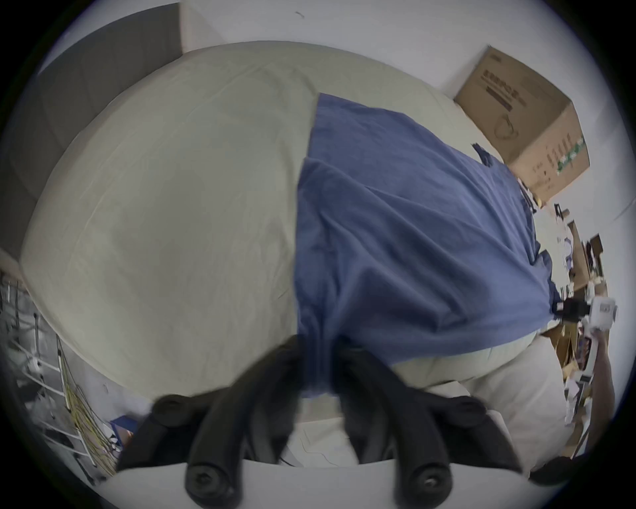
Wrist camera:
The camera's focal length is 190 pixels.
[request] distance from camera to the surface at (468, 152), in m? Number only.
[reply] 0.30
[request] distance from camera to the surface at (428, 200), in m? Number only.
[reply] 0.19
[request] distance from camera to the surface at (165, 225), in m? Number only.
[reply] 0.13
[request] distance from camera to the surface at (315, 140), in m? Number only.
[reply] 0.19
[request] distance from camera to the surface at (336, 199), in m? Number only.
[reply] 0.17
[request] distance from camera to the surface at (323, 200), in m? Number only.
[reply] 0.17
